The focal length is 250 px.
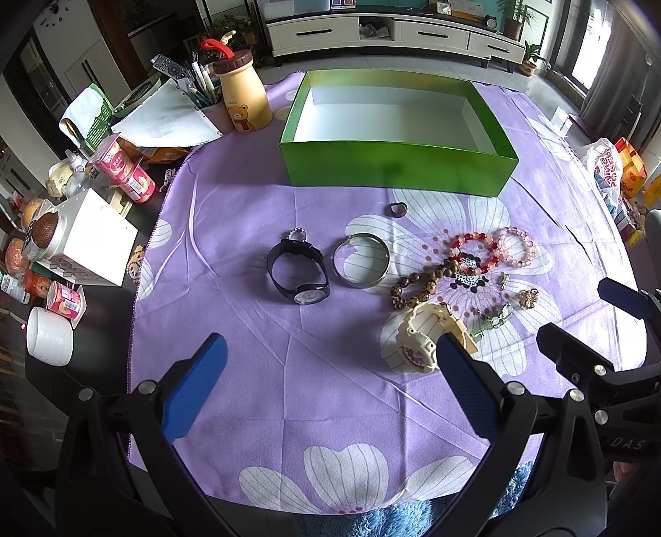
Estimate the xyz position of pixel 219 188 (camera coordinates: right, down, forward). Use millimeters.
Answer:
(-158, -103, 325)

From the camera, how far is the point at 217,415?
0.675 feet

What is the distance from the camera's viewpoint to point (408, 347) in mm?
195

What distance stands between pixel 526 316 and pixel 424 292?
133 millimetres

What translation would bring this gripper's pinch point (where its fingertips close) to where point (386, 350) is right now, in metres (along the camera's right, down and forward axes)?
(0.052, 0.048, 0.093)

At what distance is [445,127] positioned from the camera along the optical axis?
344 millimetres

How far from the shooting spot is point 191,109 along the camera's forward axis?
33.0 centimetres

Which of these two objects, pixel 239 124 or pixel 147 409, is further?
pixel 239 124

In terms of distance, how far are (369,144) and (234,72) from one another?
0.793 ft

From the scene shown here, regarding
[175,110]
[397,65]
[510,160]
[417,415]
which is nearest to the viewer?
[417,415]

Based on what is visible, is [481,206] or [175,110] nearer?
[481,206]

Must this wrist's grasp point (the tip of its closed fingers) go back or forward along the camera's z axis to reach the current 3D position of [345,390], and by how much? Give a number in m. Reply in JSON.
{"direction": "forward", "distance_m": 0.081}

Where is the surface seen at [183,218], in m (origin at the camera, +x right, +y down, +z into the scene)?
(-0.206, -0.061, 0.310)

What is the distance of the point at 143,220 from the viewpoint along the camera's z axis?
33.1 centimetres

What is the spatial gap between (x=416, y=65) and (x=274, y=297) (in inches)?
73.87

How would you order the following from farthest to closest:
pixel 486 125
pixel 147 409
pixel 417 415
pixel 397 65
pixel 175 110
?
pixel 397 65, pixel 175 110, pixel 486 125, pixel 417 415, pixel 147 409

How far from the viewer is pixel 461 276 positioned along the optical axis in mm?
246

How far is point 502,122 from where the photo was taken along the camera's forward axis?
35.5 cm

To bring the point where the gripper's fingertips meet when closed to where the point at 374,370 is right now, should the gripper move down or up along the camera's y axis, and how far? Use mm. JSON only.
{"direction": "down", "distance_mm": 66}

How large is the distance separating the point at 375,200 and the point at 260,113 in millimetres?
250

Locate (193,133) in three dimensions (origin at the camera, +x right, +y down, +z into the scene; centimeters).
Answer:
(-21.8, -20.3, 32.2)

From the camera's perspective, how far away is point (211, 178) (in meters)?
0.337

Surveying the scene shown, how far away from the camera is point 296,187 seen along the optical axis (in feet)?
1.021

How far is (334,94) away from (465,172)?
265mm

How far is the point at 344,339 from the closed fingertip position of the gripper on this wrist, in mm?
109

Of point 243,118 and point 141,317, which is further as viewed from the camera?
point 243,118

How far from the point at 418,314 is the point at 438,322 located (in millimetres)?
23
